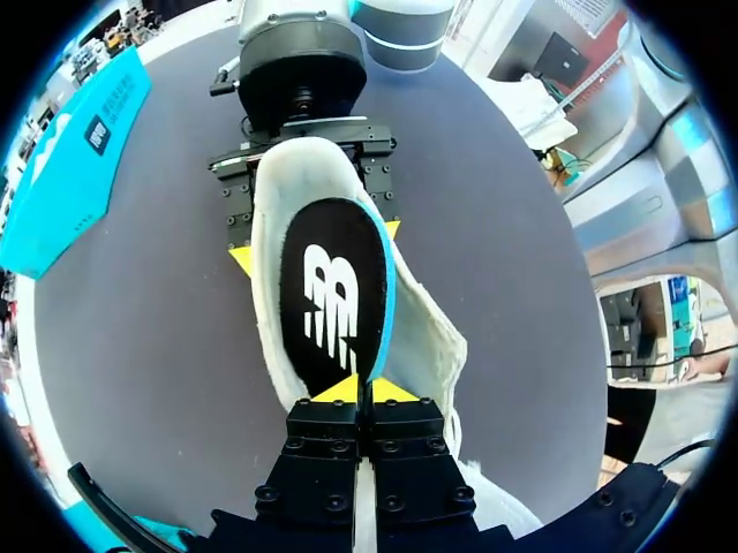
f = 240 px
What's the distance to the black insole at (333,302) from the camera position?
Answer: 0.105 m
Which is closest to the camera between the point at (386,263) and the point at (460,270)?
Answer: the point at (386,263)
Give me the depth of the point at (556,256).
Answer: 0.254 m
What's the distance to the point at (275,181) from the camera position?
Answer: 0.098 m
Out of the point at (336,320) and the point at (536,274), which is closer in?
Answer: the point at (336,320)
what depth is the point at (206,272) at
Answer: 0.183 m
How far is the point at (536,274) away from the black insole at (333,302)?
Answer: 0.256 m
